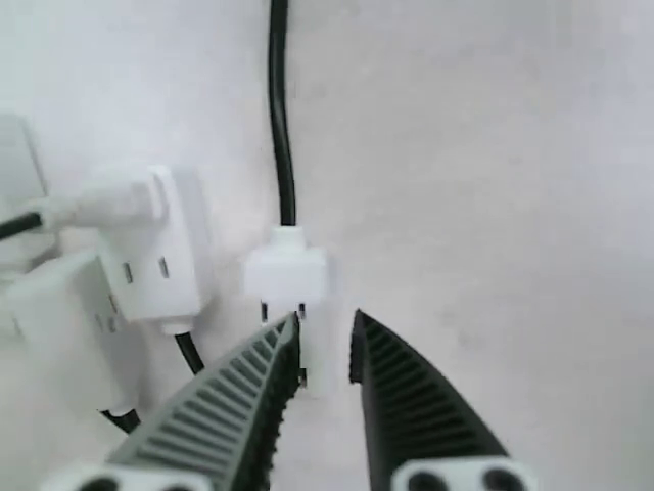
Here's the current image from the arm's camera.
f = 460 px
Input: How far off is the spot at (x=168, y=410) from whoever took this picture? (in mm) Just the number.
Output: 94
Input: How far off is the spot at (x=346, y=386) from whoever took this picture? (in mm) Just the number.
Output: 160
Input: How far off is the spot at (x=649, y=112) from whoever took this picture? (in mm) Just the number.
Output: 123
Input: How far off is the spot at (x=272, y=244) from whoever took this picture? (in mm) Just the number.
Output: 141
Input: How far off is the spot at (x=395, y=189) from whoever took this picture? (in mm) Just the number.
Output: 133
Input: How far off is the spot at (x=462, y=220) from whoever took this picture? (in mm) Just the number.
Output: 135
